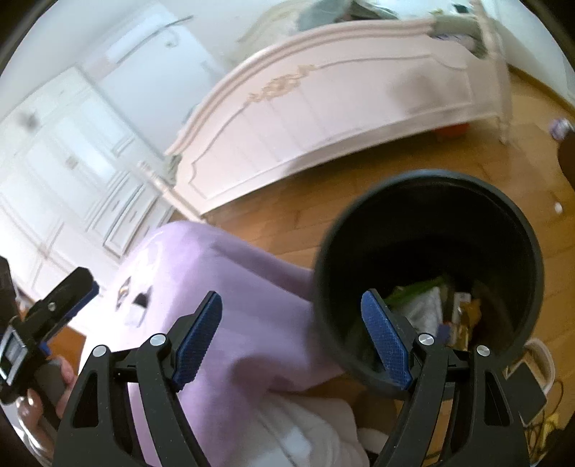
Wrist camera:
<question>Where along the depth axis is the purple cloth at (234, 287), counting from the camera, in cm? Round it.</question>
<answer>21</answer>
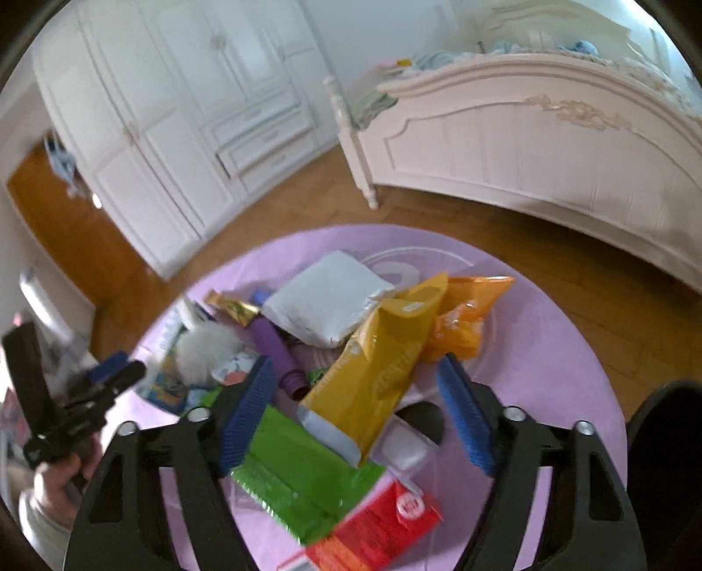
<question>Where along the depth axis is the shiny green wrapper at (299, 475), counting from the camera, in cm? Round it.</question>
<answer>13</answer>
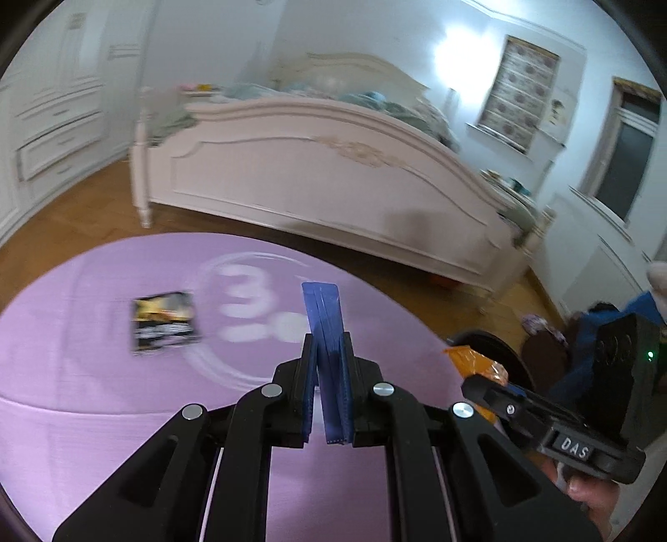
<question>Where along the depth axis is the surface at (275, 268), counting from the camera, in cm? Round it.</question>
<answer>27</answer>
